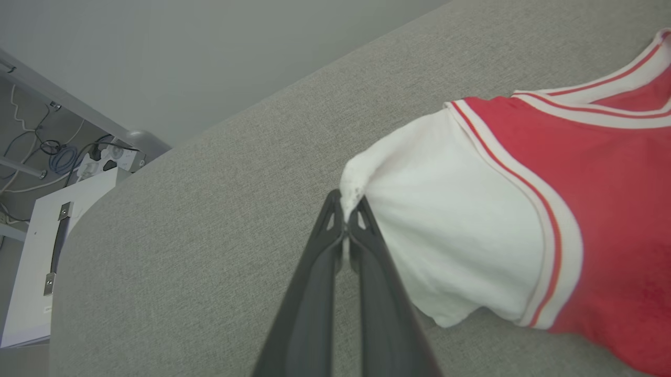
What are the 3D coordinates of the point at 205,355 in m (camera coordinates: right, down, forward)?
(-0.094, 0.128, 0.181)

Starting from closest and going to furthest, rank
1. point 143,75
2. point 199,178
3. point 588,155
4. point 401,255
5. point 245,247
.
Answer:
point 401,255, point 588,155, point 245,247, point 199,178, point 143,75

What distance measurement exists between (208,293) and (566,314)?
23.1 centimetres

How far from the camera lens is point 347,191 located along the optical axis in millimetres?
97

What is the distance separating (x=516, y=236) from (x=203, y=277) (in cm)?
21.6

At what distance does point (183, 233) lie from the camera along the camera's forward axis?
22.7 cm

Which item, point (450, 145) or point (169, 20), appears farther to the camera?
point (169, 20)

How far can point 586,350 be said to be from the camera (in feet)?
0.450

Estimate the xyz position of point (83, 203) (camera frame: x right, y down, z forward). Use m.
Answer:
(-0.557, 0.053, 0.545)

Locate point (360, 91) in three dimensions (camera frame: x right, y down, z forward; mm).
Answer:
(26, -88, 253)

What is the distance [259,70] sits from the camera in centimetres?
48.8

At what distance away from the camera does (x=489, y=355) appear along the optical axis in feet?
0.479

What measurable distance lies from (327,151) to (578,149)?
0.565 feet

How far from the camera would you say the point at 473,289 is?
12.4 centimetres

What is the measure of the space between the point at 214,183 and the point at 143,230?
84 millimetres

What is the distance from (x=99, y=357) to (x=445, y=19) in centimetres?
47.0

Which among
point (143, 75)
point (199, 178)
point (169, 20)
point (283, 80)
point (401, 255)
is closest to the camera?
point (401, 255)

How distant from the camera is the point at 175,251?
222mm

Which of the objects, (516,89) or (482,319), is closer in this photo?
(482,319)

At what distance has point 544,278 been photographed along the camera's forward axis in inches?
4.66

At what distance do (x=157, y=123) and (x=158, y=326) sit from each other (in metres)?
0.430

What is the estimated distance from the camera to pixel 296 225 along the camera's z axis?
203 mm
